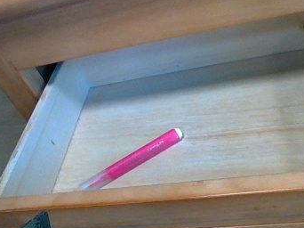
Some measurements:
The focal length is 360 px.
Input: how much further forward from fingertips to the drawer located at (187, 188)
Output: 112 mm.
